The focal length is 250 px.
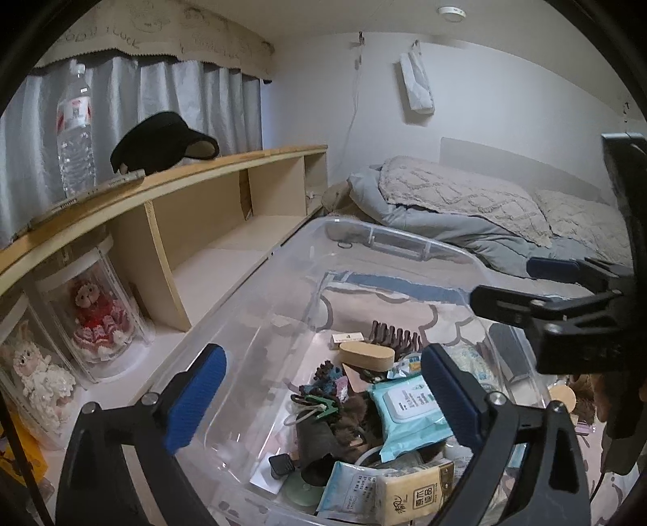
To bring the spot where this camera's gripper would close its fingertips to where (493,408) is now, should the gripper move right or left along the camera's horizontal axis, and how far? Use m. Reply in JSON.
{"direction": "right", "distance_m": 0.058}

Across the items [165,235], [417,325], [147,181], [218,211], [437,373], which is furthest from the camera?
[218,211]

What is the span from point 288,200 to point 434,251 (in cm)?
72.6

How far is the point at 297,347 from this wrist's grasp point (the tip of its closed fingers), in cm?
29.8

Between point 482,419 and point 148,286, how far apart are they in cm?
49.0

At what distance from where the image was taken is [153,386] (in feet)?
1.031

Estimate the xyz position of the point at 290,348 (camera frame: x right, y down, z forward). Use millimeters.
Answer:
(-51, 120, 407)

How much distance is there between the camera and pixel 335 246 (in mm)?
389

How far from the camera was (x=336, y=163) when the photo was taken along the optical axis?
116.0cm

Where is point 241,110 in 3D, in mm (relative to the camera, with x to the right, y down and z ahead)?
(-342, -712, 850)

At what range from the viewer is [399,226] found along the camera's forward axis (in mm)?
739

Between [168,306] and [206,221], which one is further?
[206,221]

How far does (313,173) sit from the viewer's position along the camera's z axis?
1.201m

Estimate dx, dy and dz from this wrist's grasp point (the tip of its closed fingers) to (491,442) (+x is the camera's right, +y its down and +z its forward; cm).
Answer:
(4.9, 1.3, -8.4)

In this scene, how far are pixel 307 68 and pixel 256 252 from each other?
3.288ft

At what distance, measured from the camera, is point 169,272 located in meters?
0.356

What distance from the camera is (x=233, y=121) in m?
0.834

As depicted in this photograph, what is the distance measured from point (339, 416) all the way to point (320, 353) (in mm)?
156

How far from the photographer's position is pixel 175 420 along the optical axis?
0.065 metres

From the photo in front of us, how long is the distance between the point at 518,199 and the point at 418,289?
581 mm

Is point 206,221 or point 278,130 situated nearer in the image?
point 206,221

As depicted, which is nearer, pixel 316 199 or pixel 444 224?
pixel 444 224

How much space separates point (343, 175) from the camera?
3.886 ft

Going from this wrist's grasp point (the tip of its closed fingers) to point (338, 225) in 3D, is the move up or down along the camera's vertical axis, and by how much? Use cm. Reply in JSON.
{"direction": "up", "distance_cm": 11.3}

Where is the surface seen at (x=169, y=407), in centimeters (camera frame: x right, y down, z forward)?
(-5.3, 4.5, 6.6)

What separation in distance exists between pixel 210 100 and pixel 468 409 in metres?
1.047

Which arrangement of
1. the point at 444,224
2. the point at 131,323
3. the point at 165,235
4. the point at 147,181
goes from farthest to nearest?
the point at 444,224, the point at 165,235, the point at 131,323, the point at 147,181
